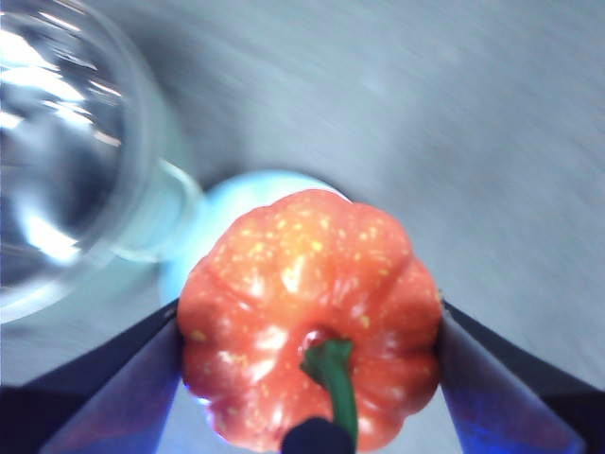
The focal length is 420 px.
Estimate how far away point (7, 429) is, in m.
0.06
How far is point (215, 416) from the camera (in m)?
0.10
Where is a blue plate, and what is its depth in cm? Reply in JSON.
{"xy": [221, 202], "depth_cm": 39.5}
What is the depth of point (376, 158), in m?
0.43
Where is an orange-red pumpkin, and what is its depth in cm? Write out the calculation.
Position in the image: (308, 312)
Edge pixels: (178, 320), (439, 320)
Span in pixels = 439 - 178 = 261 px
Actual span ≈ 6.8 cm
Distance from the camera = focal length × actual span / span in pixels = 420 × 6.8 / 261 = 10.9 cm
